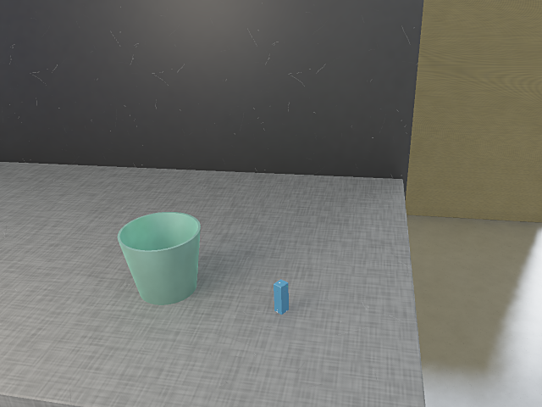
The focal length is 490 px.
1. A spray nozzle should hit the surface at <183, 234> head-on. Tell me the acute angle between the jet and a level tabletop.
9°
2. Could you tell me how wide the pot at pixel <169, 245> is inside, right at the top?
11.9 cm
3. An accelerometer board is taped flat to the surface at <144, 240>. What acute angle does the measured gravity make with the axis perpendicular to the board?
81°
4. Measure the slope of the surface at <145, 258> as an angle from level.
81°
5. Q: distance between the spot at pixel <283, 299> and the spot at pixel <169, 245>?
23.0 cm
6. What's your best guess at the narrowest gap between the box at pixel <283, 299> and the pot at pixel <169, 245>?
13.2 cm
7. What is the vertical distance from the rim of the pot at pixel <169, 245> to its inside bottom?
10.6 cm
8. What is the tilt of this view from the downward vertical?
64°
